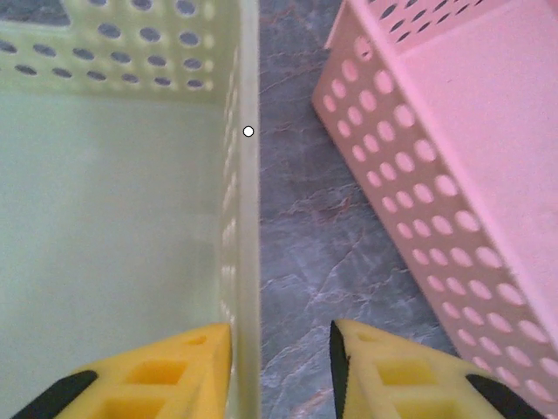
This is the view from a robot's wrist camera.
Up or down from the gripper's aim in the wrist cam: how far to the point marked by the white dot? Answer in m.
up: 0.050
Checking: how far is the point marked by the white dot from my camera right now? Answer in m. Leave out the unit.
0.096
